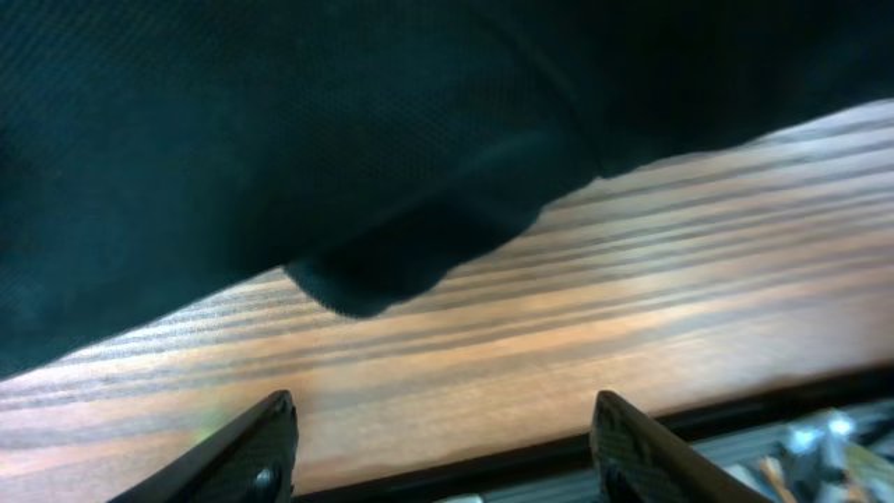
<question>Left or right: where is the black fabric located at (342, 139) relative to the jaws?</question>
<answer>left</answer>
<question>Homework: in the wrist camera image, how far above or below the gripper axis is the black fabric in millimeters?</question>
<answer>up: 52 millimeters</answer>
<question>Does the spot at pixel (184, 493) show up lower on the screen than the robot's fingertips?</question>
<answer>yes</answer>
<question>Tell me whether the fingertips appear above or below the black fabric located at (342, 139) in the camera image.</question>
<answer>below</answer>
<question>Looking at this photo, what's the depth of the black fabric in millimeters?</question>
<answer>around 93 millimeters</answer>
